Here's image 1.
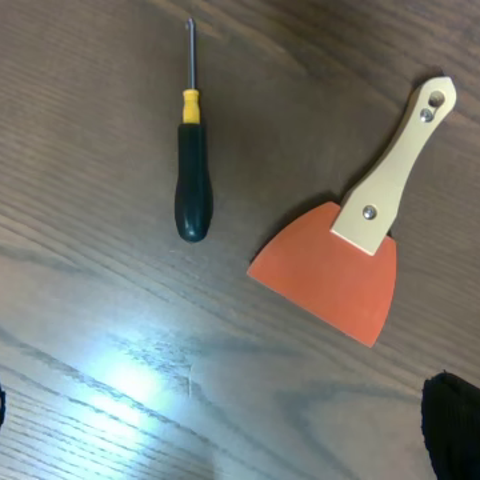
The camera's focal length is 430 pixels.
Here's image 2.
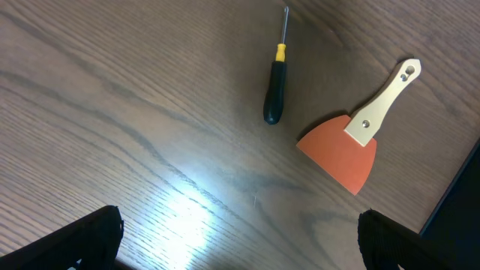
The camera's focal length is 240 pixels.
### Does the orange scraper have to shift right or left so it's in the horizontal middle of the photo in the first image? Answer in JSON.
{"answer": "left"}

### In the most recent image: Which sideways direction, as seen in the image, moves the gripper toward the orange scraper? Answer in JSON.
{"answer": "right"}

